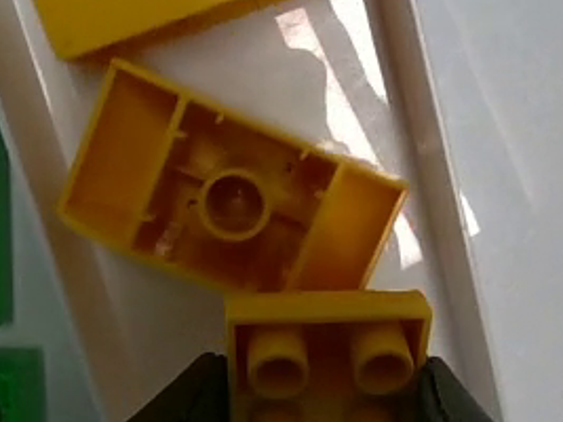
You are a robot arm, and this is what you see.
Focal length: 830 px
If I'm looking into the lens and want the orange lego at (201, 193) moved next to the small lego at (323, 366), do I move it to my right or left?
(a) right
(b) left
(b)
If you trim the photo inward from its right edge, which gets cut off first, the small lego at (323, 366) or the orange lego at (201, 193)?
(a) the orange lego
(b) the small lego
(b)
